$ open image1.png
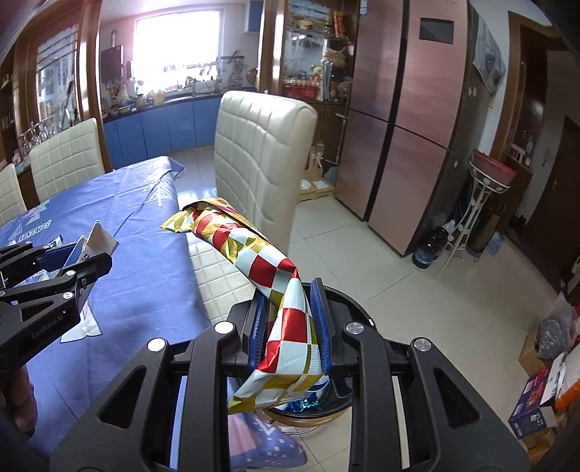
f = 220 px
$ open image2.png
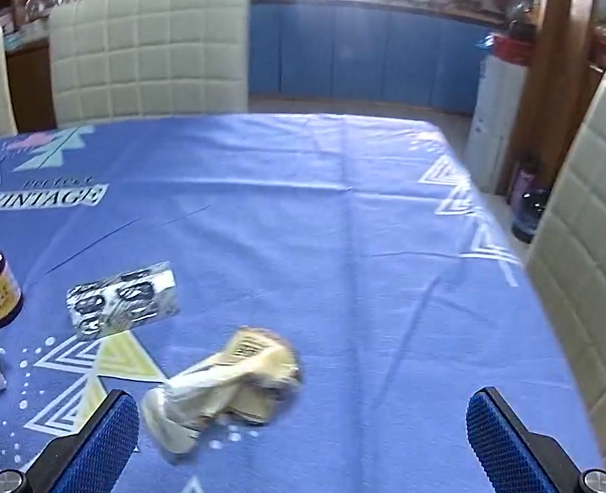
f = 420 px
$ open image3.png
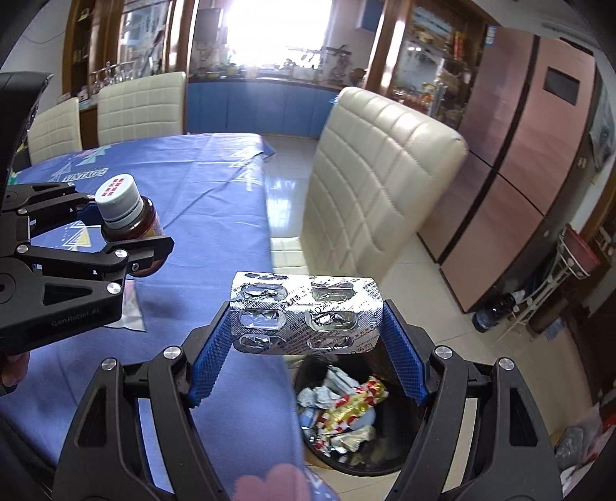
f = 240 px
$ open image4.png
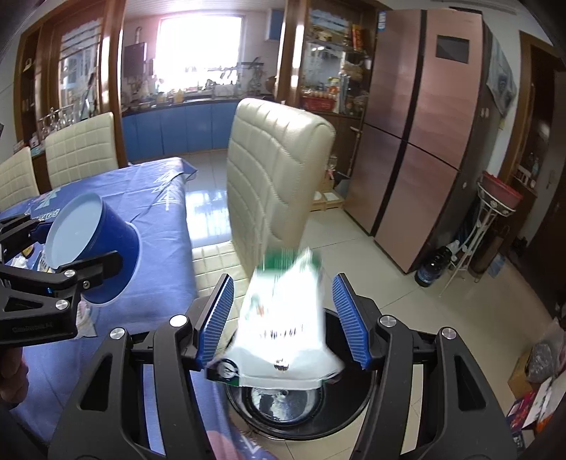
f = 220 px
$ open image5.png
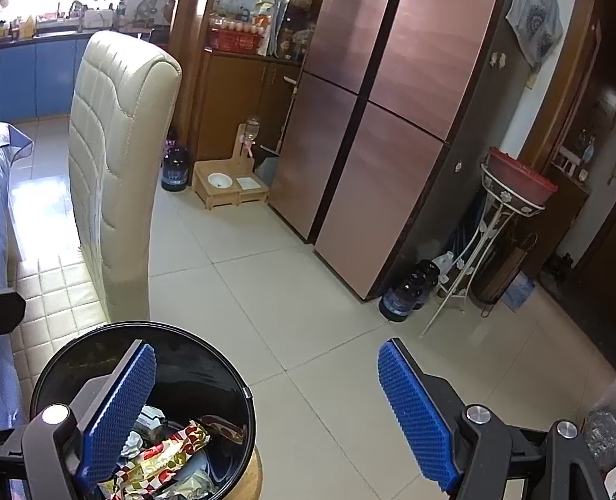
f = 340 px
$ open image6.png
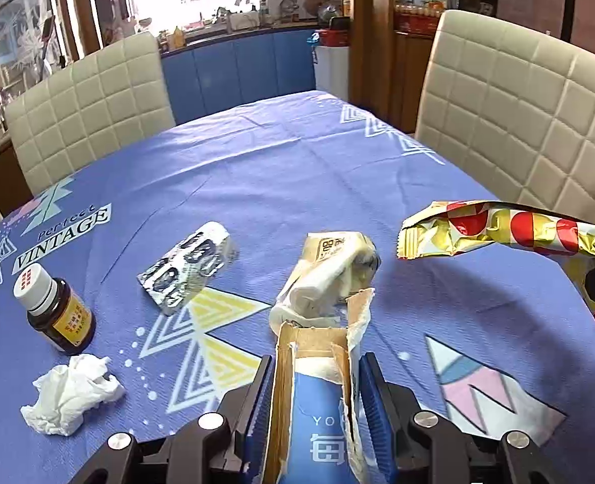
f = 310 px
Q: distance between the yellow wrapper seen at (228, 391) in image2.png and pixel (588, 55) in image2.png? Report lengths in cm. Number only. 177.0
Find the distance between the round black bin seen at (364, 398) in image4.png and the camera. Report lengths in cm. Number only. 21.3
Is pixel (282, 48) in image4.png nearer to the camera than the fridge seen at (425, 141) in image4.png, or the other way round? fridge seen at (425, 141) in image4.png
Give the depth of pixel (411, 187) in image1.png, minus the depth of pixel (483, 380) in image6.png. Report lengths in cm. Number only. 103.0
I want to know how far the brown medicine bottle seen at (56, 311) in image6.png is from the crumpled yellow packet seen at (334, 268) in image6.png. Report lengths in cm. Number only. 18.8
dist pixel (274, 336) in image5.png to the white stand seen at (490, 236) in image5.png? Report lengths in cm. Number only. 103.9
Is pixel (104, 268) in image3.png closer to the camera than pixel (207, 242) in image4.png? yes
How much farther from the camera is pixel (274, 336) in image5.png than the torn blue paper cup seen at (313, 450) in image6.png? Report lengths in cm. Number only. 117.7
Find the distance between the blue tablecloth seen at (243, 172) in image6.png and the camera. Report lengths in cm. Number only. 33.1
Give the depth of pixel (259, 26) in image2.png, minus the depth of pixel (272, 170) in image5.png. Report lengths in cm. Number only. 68.3
